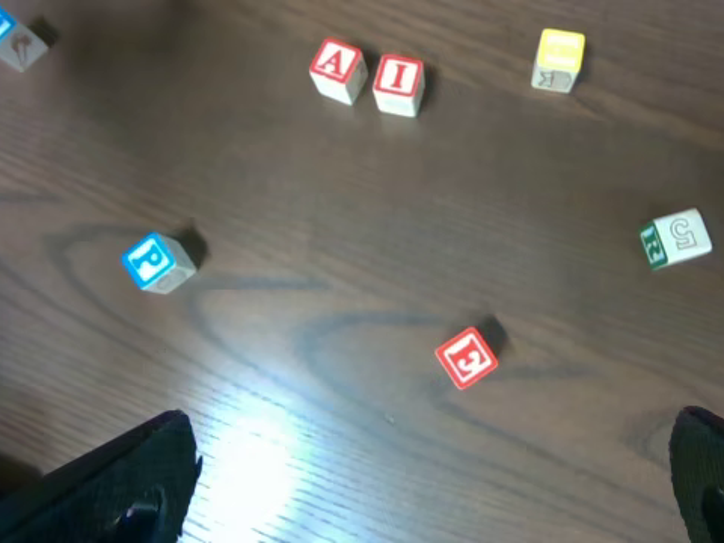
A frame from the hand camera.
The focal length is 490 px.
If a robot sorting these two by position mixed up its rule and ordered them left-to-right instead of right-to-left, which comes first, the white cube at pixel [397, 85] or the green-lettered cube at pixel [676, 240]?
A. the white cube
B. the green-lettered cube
A.
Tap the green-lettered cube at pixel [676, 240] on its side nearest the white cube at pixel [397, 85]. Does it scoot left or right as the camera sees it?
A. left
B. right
B.
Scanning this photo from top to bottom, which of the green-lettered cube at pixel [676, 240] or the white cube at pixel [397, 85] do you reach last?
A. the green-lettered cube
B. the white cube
A.
